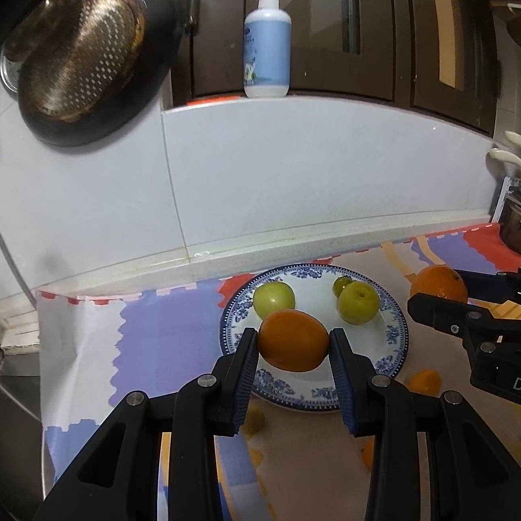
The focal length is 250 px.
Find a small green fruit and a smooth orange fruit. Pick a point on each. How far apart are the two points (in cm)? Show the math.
Small green fruit: pixel (272, 297), depth ≈ 26.6 cm
Smooth orange fruit: pixel (292, 340), depth ≈ 11.0 cm
Offset in the image plane ≈ 2.2 cm
Depth offset = 26.6 - 11.0 = 15.6 cm
Straight-line distance = √(offset in the image plane² + depth offset²) = √(2.2² + 15.6²) = 15.8 cm
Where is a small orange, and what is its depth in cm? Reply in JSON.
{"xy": [426, 382], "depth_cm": 19.3}
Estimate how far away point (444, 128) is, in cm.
32.4
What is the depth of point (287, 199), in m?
0.329
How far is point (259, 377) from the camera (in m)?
0.223
